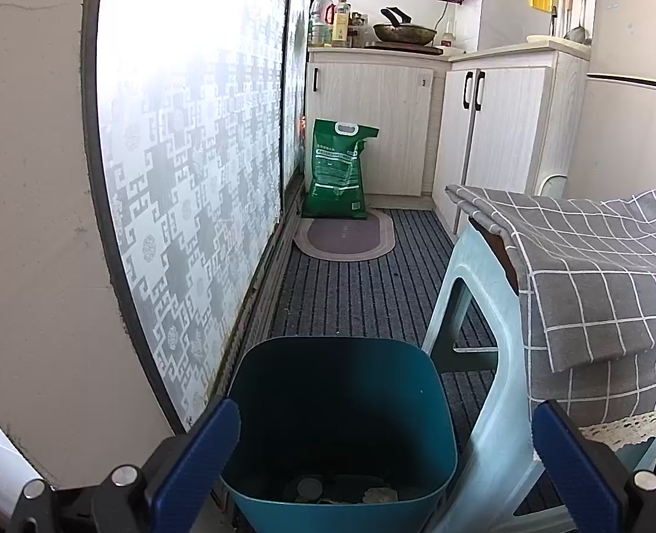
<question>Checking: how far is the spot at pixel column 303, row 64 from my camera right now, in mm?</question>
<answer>Depth: 1420 mm.</answer>
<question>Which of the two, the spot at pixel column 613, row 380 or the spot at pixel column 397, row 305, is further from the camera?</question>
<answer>The spot at pixel column 397, row 305 is the more distant one.</answer>
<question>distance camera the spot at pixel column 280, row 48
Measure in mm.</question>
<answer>Roughly 922 mm from the viewpoint.</answer>
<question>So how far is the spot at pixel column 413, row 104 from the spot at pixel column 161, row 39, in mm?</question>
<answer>roughly 1330 mm</answer>
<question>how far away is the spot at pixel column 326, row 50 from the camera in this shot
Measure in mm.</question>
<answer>I'd say 1357 mm.</answer>
